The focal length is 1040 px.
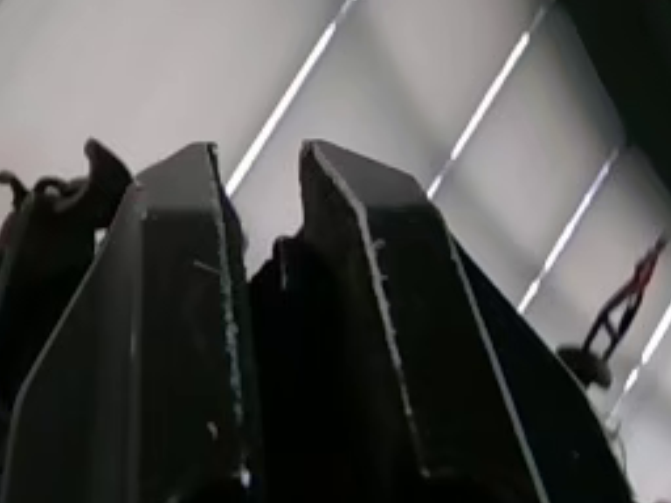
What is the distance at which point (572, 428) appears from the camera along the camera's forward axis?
68mm

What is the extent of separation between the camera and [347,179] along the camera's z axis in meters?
0.081

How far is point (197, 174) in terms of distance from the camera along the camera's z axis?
0.272ft

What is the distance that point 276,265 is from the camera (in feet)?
0.276

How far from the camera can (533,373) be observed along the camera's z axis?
69 millimetres
